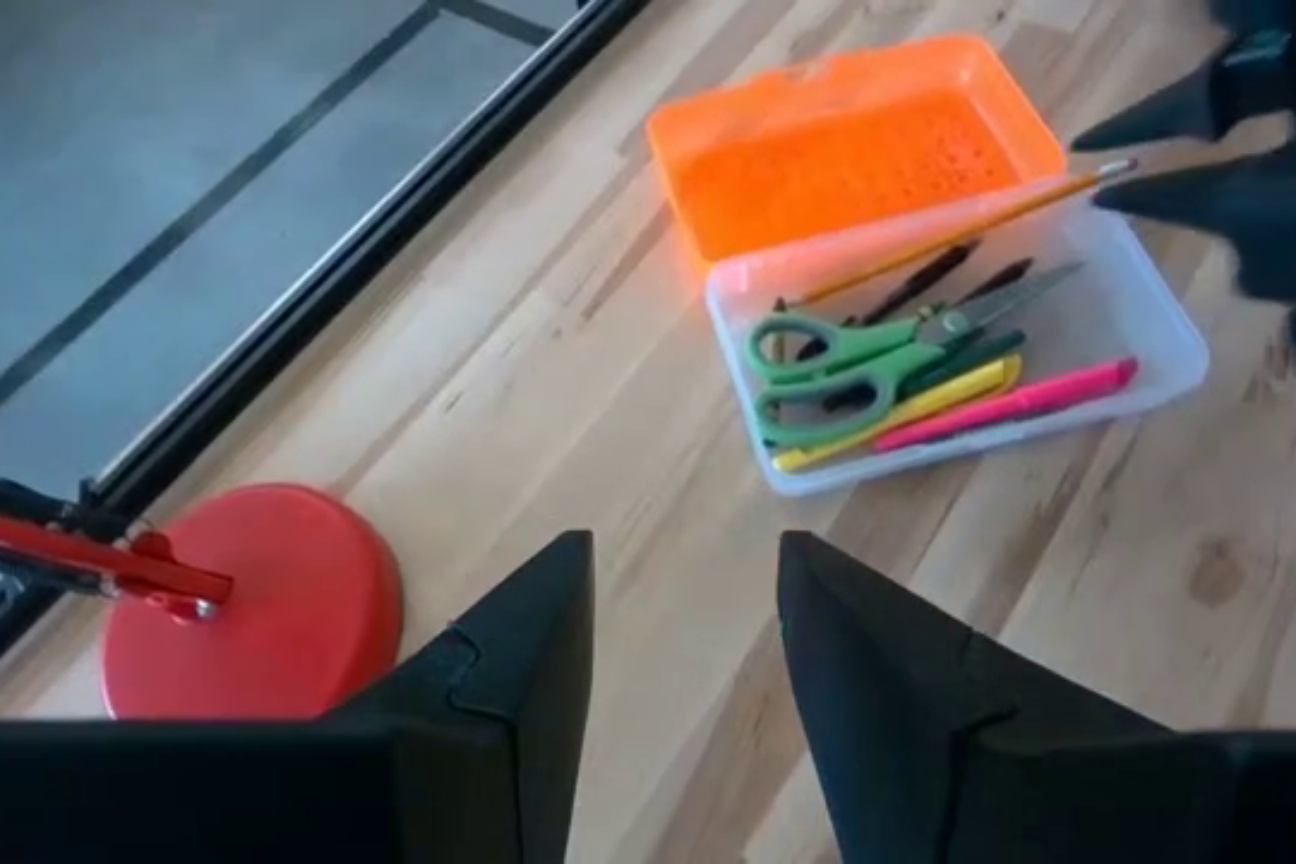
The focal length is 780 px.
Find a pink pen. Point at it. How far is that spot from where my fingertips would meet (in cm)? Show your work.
Where the fingertips would meet: at (696, 573), depth ≈ 11.0 cm
Pink pen: at (1086, 385), depth ≈ 38.5 cm
Forward = object depth - fingertip depth = 38.5 - 11.0 = 27.5 cm
Right of the fingertips ≈ 22.0 cm
Down from the fingertips ≈ -4.5 cm
Total distance = sqrt(forward^2 + right^2 + down^2) = sqrt(27.5^2 + 22.0^2 + (-4.5)^2) = 35.5 cm
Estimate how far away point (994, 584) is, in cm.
36.0
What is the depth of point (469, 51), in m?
1.972
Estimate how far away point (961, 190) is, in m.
0.459
